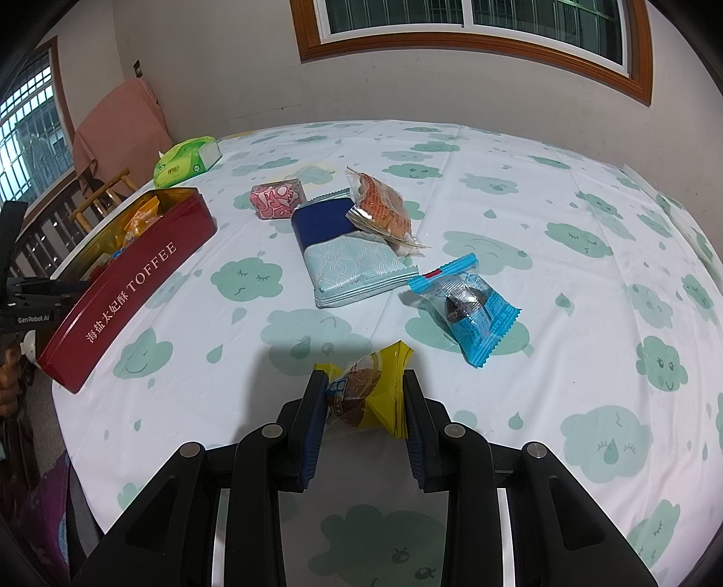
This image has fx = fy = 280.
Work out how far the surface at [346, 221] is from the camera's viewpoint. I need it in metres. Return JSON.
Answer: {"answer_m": 0.20}
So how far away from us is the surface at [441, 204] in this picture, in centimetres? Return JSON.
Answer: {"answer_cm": 24}
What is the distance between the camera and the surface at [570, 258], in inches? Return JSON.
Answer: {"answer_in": 7}
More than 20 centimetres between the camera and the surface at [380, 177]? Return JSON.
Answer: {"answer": true}
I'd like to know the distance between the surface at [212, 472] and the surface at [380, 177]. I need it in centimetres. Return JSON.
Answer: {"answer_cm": 30}
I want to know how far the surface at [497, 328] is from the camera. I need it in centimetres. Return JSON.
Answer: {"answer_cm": 13}
